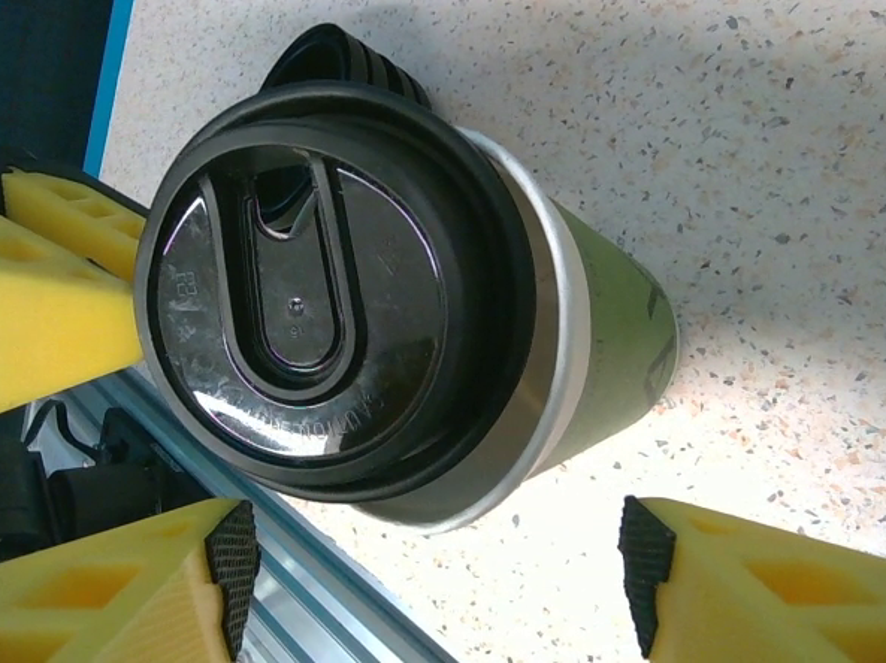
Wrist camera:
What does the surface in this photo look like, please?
It is a pale surface with small brown, orange and grey speckles.
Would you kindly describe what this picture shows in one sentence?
A green and white cup with a black plastic lid stands on a speckled surface, with yellow gripper fingers at the edges of the view.
How far in front of the tool tip does the black lid at x=305, y=305 sit along the approach axis, ignoring sideways offset, in millimeters? Return JSON.
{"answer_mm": 37}
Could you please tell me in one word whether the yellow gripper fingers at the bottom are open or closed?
Open
how much left or right till im lined up with the black lid at x=305, y=305
I need it in millimeters. Return JSON. Use signs: + is right.
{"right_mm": -26}
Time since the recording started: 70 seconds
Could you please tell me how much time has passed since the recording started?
70 seconds
